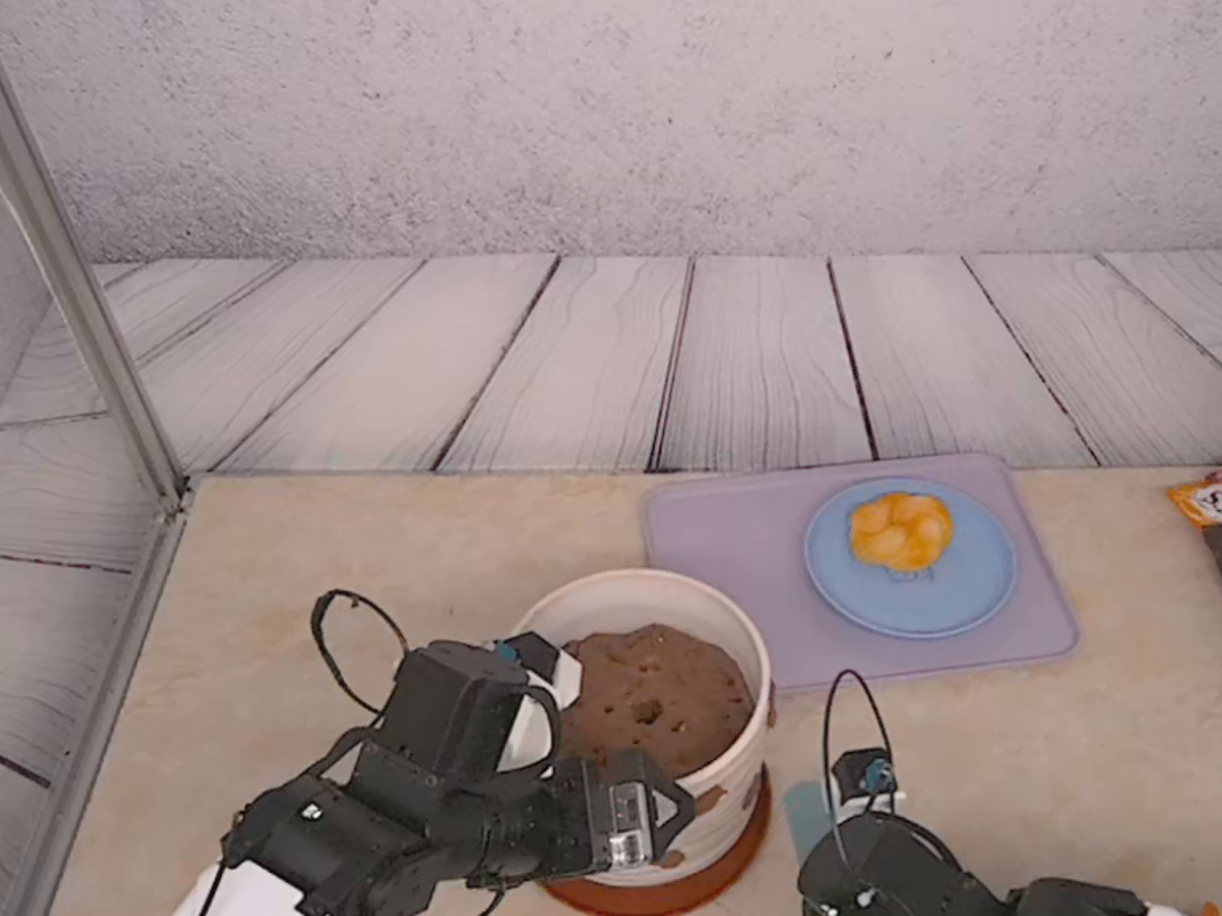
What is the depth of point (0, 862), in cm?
97.7
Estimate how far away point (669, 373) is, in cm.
117.3
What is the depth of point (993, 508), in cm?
118.4
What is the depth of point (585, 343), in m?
1.147
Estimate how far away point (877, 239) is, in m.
1.065
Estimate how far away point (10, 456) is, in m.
0.996
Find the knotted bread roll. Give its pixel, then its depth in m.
(897, 529), 1.138 m
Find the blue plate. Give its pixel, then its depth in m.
(896, 556), 1.132 m
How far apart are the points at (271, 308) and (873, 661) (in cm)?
64.3
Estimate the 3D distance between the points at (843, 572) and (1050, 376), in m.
0.289
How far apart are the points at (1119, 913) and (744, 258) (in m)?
0.689
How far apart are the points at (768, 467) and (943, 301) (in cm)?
25.6
